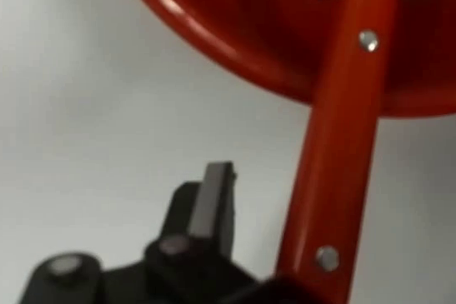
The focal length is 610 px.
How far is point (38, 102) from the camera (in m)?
0.209
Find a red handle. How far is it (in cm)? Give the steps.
Location: (325, 214)
Edge pixels: (308, 127), (374, 139)
Size in pixels = sqrt((374 - 308)**2 + (139 - 127)**2) = 67 px
Actual size ~ 1.4 cm
Distance = focal length * actual size / size in pixels = 610 * 1.4 / 67 = 12.7 cm
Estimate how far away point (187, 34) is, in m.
0.145
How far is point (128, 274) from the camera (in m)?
0.114
